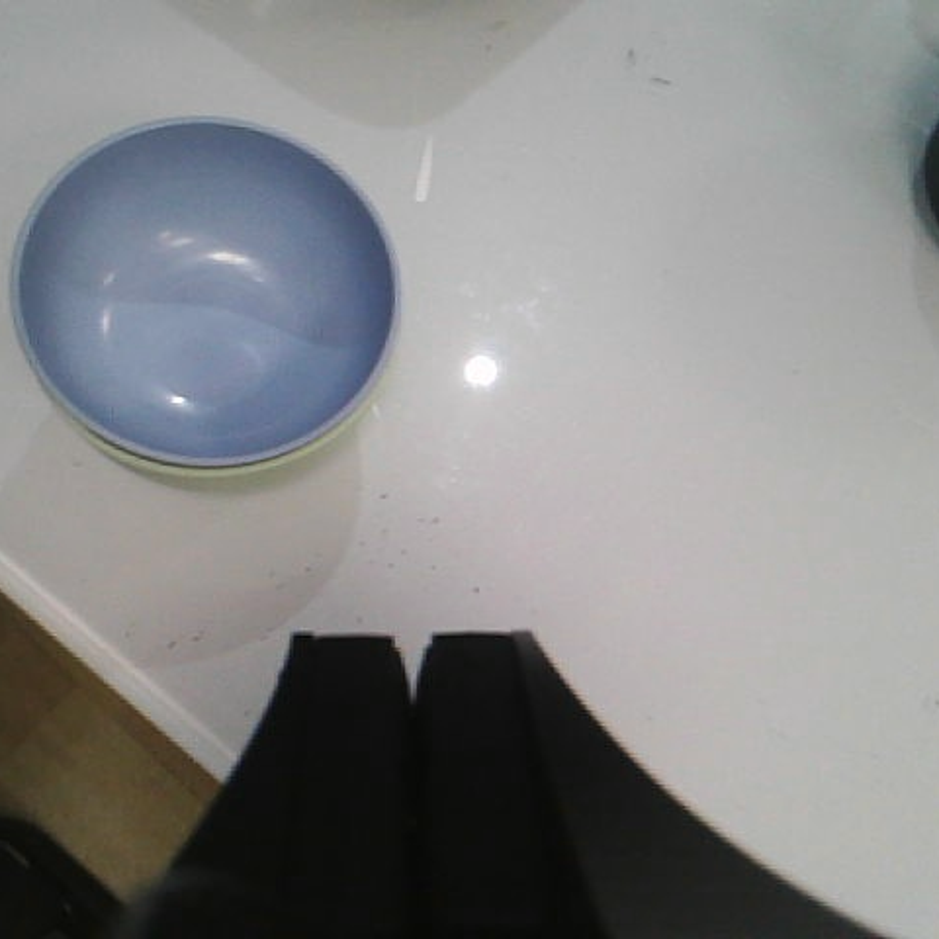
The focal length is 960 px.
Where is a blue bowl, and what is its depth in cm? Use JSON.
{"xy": [208, 282], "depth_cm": 39.8}
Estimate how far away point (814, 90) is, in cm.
52.1
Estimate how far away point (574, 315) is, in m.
0.440
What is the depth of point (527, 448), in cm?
40.7
